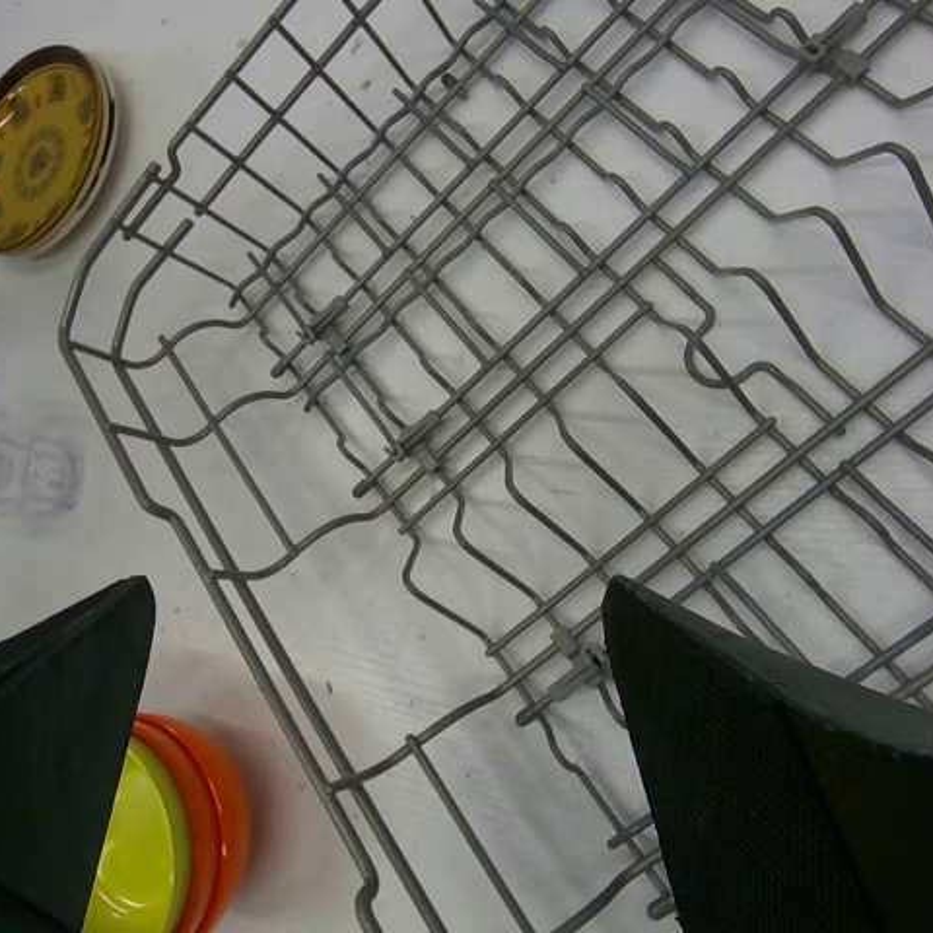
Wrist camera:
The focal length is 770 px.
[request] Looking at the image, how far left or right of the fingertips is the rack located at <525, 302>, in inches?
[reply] 3 to the right
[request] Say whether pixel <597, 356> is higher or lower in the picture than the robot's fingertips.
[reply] higher
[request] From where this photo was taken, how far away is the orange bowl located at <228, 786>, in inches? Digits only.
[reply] 14
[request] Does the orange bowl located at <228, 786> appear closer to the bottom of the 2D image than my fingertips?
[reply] yes
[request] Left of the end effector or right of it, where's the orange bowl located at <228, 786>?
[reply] left
